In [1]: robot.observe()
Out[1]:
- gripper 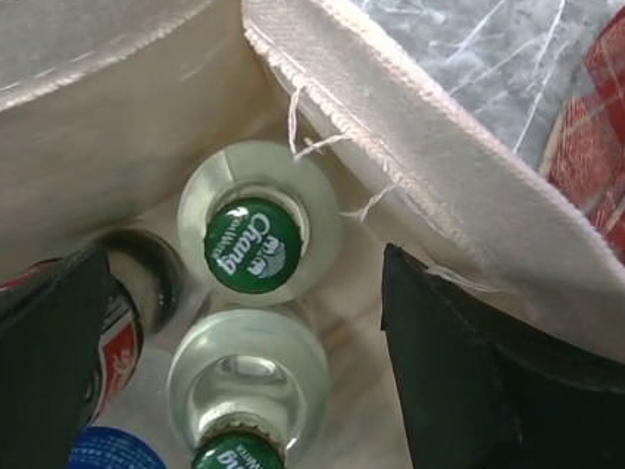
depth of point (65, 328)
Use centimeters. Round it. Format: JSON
{"estimate_cm": 12}
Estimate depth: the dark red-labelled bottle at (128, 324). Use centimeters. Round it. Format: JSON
{"estimate_cm": 21}
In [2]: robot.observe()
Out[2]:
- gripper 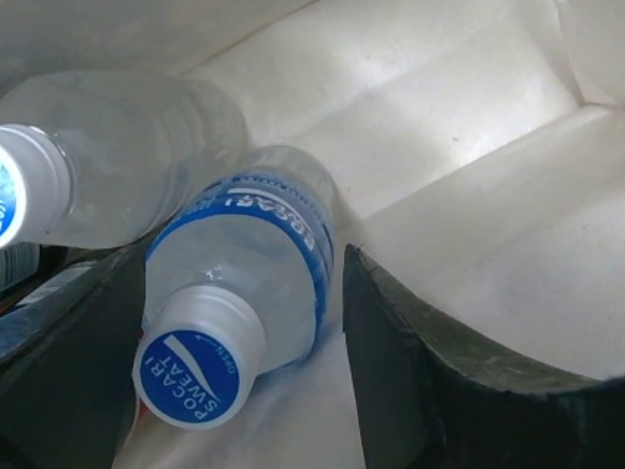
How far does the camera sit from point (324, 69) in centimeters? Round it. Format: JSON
{"estimate_cm": 32}
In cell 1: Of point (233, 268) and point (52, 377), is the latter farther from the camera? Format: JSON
{"estimate": false}
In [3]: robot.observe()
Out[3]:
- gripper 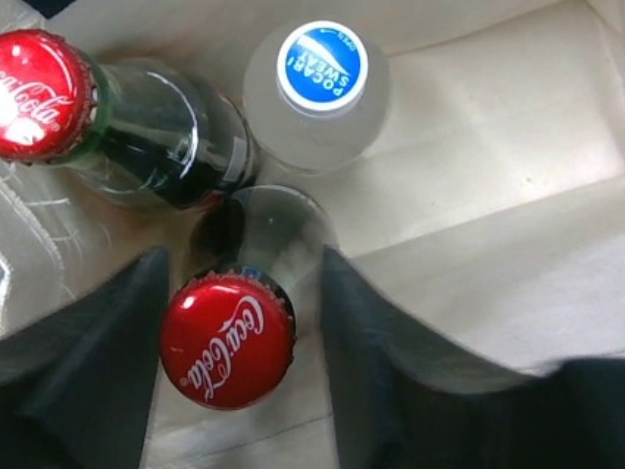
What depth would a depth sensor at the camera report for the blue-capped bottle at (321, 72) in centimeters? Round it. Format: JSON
{"estimate_cm": 18}
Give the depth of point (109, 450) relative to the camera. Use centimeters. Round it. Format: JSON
{"estimate_cm": 10}
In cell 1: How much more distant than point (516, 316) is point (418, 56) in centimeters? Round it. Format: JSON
{"estimate_cm": 21}
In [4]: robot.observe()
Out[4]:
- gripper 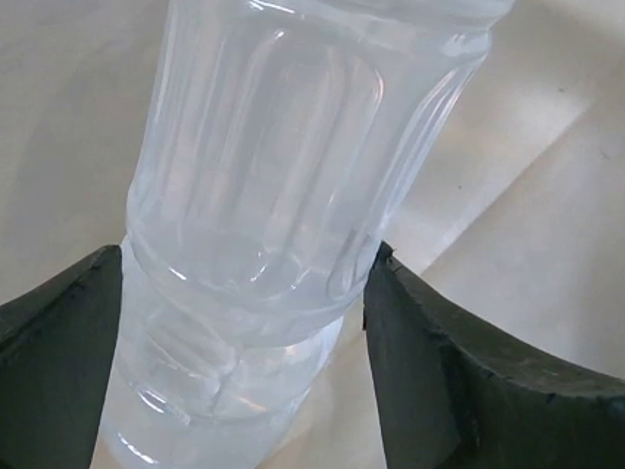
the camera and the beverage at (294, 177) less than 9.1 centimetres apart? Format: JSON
{"estimate": false}
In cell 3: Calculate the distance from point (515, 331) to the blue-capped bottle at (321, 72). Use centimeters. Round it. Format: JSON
{"estimate_cm": 10}
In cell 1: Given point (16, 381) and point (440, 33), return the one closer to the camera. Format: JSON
{"estimate": "point (16, 381)"}
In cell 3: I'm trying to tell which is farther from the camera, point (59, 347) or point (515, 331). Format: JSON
{"estimate": "point (515, 331)"}
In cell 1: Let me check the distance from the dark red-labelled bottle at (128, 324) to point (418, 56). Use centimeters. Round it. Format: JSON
{"estimate_cm": 21}
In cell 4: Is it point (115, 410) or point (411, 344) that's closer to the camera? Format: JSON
{"estimate": "point (411, 344)"}
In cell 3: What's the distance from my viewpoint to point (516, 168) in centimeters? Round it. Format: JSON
{"estimate_cm": 40}
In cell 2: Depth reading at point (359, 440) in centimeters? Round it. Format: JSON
{"estimate_cm": 15}
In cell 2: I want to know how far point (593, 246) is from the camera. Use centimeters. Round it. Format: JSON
{"estimate_cm": 16}
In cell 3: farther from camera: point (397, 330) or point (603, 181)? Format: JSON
{"estimate": "point (603, 181)"}
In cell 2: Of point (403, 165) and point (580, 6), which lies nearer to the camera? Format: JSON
{"estimate": "point (580, 6)"}
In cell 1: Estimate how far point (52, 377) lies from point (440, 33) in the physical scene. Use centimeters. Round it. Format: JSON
{"estimate_cm": 28}
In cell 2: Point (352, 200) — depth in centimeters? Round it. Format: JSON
{"estimate_cm": 34}
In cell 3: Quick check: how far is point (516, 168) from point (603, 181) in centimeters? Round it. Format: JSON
{"estimate_cm": 5}
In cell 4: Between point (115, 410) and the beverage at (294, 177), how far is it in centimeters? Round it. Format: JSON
{"estimate_cm": 8}
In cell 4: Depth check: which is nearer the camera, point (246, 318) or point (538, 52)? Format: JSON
{"estimate": "point (246, 318)"}
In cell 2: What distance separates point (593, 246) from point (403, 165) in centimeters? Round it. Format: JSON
{"estimate_cm": 18}
